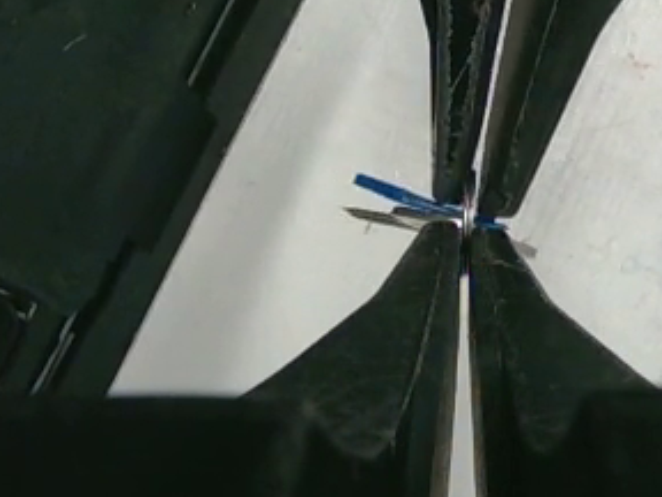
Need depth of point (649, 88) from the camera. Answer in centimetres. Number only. 33.4
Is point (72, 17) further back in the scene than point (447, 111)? Yes
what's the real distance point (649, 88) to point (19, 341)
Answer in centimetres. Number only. 24.0
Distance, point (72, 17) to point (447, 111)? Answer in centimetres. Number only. 22.5
